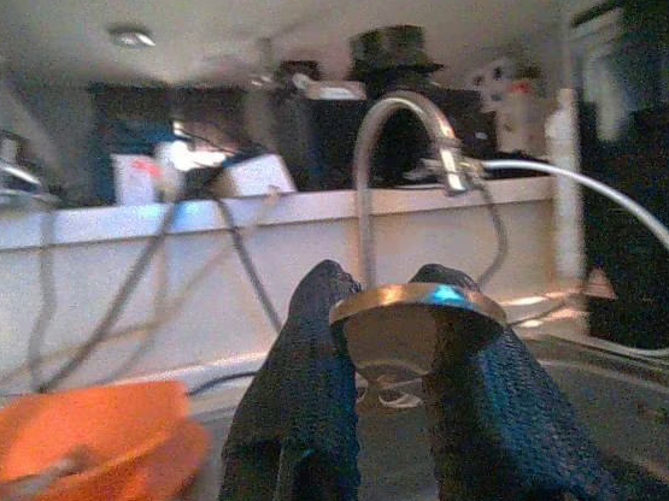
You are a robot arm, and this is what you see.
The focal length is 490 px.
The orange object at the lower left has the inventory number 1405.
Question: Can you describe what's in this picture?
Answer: Two dark gripper fingers hold a rounded, metallic-rimmed object in front of a curved metal faucet, with an orange object at the lower left and a cluttered ledge behind.

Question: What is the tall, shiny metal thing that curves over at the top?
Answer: A faucet

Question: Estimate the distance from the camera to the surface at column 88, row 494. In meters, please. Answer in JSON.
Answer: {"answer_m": 0.338}

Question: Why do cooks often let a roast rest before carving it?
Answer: Resting helps the meat hold on to its juices when it is cut.

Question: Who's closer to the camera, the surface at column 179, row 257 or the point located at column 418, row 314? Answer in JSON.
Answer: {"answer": "point located at column 418, row 314"}

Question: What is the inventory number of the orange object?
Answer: Its inventory number is 1405.

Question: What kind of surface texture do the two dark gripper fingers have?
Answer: They have a bumpy, ridged texture.

